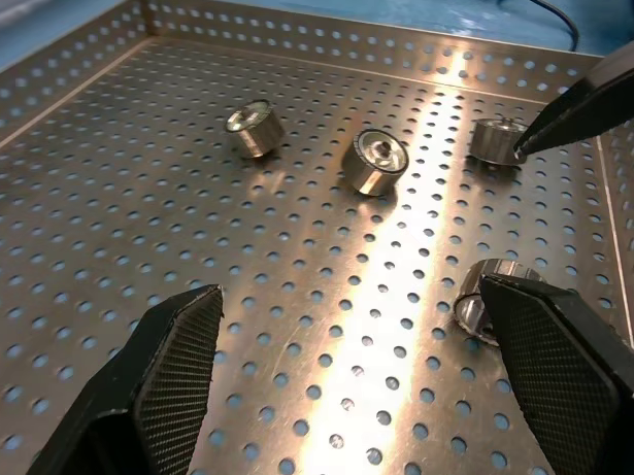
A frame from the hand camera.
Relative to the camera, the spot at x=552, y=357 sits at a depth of 7.4 cm.
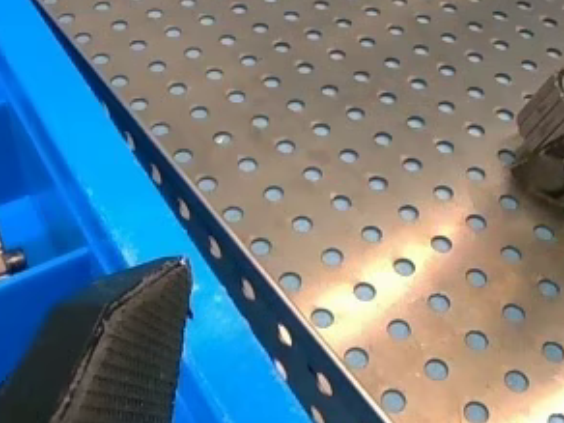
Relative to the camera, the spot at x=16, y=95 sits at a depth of 18.2 cm.
